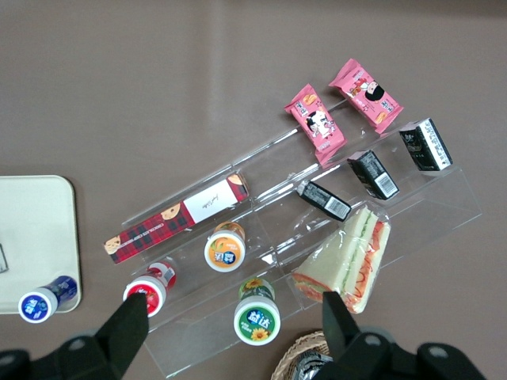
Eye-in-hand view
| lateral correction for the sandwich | right |
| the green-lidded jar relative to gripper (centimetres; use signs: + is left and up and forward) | (-1.0, -12.4, 18.6) |
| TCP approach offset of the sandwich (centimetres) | 19.1 |
